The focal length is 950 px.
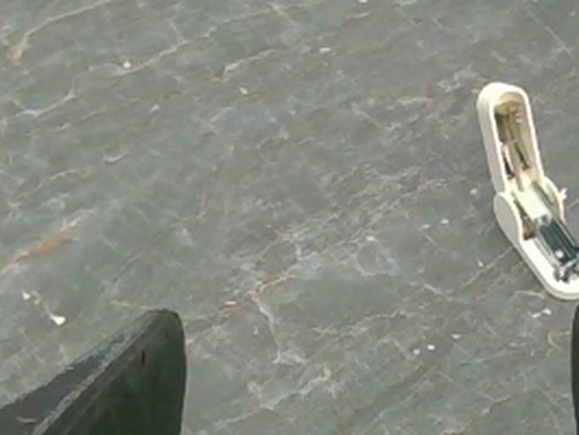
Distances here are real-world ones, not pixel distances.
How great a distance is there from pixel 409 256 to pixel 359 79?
5.35 inches

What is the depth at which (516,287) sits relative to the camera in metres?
0.465

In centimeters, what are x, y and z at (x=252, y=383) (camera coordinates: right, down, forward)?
(-1.6, 7.8, 44.7)

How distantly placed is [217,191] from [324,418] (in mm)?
151

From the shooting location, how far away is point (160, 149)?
54.9 cm

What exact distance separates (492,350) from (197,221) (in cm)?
17.1

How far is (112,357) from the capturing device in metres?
0.122

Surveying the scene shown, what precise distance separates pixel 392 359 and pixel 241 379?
0.072m

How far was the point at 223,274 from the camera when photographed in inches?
19.24

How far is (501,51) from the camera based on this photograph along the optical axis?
575mm

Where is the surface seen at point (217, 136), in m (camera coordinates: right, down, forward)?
(-0.040, -0.046, 0.550)

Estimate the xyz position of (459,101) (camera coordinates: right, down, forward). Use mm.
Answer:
(101, -68, 550)

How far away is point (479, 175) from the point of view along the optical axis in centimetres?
51.3

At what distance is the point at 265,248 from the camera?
0.497 m

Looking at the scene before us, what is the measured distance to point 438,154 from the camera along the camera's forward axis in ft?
1.723

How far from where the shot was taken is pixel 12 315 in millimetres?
487

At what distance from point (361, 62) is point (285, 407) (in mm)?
235

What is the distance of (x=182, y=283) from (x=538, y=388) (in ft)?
0.605

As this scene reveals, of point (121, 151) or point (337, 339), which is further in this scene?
point (121, 151)
